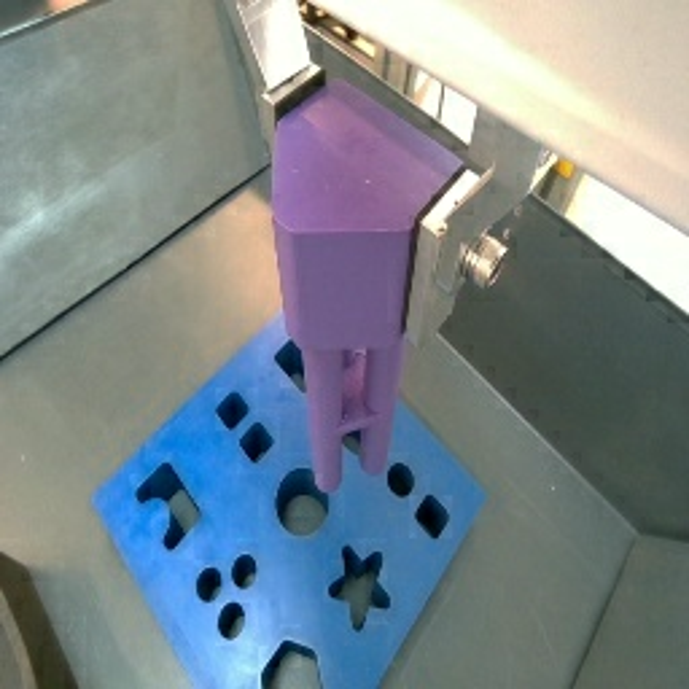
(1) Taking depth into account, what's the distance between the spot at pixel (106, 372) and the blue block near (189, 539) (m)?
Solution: 0.195 m
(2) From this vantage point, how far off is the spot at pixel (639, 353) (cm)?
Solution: 32.7 cm
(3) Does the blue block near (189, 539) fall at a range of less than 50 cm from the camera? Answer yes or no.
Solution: yes
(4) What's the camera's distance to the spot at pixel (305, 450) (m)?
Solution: 0.358 m
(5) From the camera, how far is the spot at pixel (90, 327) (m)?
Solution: 0.461 m
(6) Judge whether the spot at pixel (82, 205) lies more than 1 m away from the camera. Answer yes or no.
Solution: no
